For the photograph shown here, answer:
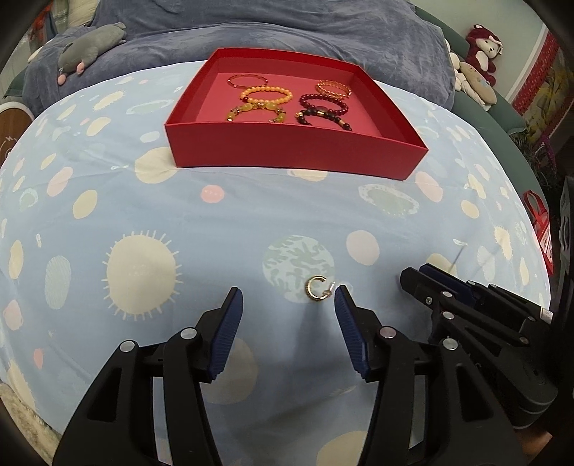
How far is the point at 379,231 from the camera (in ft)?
0.591

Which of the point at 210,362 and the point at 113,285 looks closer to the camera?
the point at 210,362

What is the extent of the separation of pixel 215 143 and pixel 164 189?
5.9 cm

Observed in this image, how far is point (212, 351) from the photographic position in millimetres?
68

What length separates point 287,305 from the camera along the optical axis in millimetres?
139

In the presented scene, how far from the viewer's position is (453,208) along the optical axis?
0.715 feet

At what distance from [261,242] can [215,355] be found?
3.82 inches

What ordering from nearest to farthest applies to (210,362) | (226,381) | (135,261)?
(210,362) < (226,381) < (135,261)

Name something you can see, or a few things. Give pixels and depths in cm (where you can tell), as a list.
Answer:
- grey plush toy (90, 43)
- red tray (297, 158): 18.5 cm

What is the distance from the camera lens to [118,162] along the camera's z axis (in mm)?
171

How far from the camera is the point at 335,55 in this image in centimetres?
64.9

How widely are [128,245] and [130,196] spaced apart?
0.159 ft

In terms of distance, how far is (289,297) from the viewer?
0.142m

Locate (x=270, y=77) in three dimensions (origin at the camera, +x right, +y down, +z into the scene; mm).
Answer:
(-28, -250, 292)

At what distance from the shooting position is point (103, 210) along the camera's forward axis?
0.145 metres

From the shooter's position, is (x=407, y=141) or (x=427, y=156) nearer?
(x=407, y=141)

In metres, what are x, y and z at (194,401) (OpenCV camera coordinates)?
(-0.026, 0.047, 0.044)

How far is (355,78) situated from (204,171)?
310 mm
